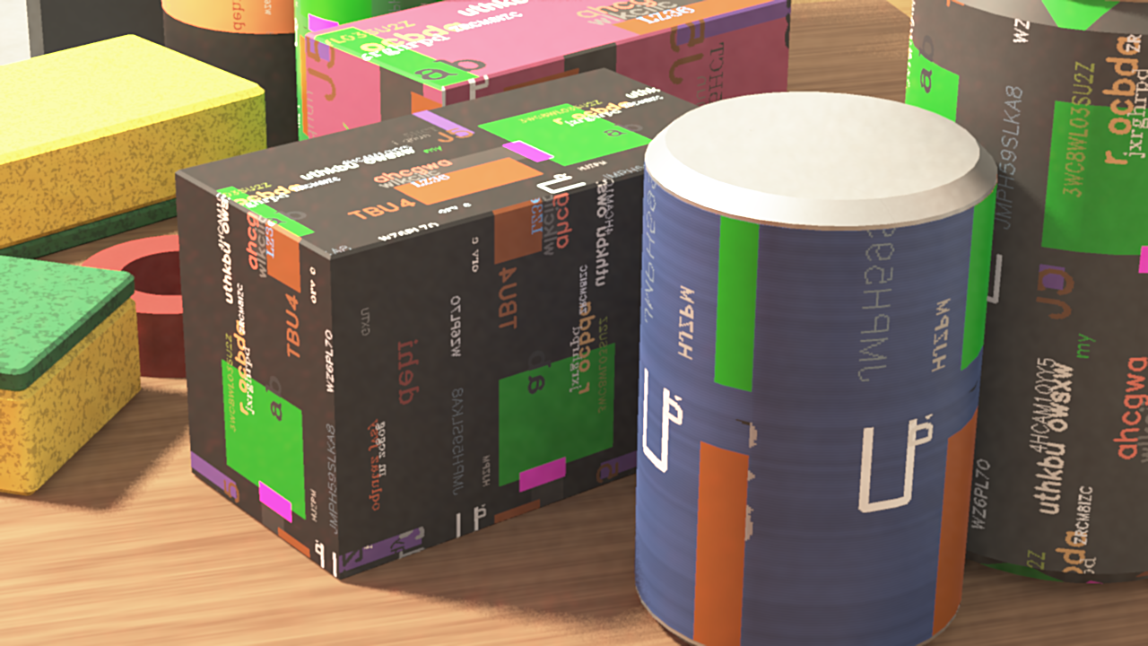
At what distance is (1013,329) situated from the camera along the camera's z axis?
1.826ft

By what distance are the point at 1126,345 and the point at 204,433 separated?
8.72 inches

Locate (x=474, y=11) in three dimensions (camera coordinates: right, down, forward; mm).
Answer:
(-29, -90, 726)

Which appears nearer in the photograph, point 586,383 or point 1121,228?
point 1121,228

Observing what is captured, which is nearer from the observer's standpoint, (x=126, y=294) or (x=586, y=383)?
(x=586, y=383)

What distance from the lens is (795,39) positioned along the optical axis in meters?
0.957

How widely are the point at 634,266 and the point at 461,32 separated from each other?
0.432 feet

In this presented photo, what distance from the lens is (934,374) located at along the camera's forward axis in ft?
1.704

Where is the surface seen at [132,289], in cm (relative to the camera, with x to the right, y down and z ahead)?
(-11.4, -0.9, 65.3)

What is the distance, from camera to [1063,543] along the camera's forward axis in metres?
0.572

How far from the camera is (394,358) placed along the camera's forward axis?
56.6 centimetres

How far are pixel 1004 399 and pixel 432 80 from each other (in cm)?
18.9

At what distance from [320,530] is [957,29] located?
0.183m

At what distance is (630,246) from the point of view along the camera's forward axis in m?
0.601

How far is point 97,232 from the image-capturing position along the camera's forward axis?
0.763 m

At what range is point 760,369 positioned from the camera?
51.3 centimetres
